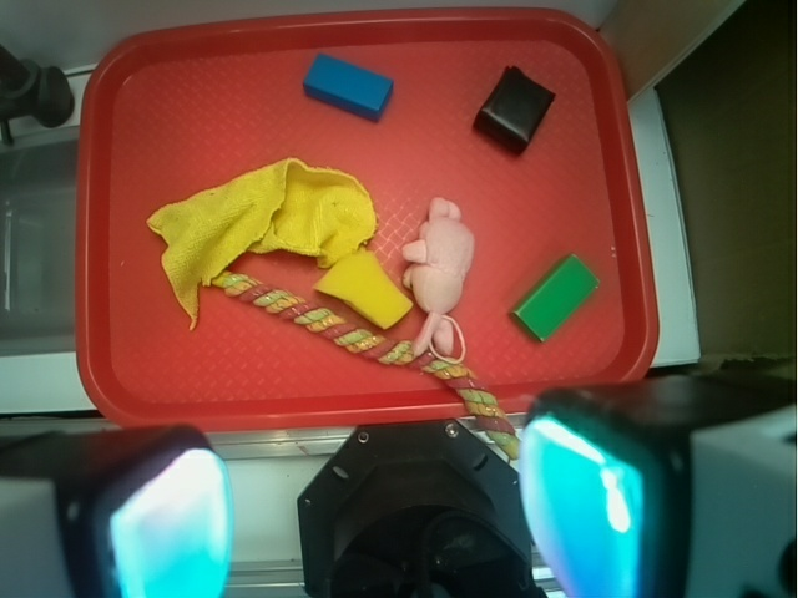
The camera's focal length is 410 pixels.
* **the blue block major axis length (millimeters):** 61
* **grip width for the blue block (millimeters):** 34
